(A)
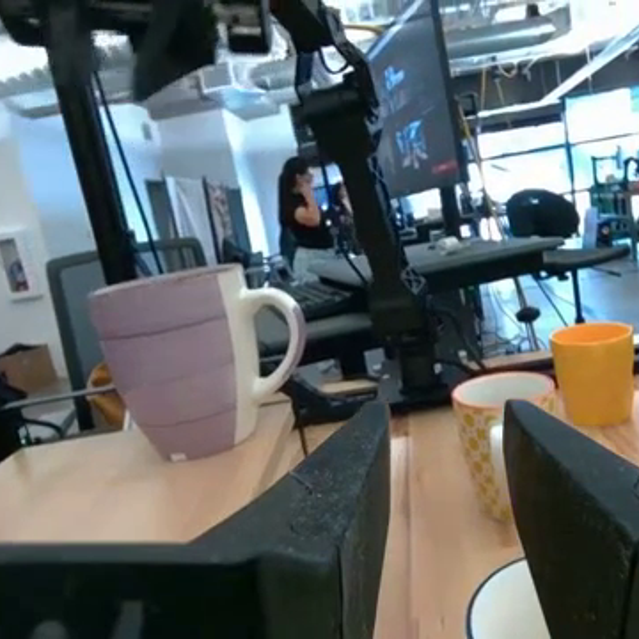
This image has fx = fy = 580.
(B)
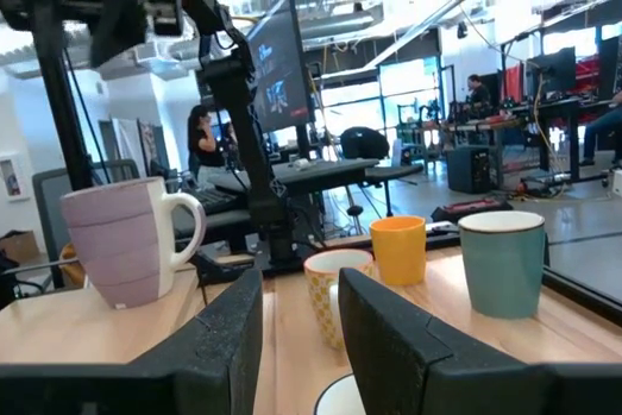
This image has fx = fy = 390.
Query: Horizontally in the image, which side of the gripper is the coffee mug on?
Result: left
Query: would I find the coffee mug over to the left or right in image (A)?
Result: left
